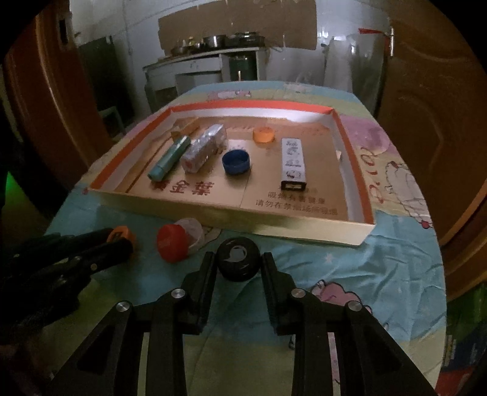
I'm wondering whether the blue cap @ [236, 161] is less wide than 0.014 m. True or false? false
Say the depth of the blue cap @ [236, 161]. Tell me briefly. The blue cap @ [236, 161] sits about 0.208 m away.
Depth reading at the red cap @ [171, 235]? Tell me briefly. About 0.136 m.
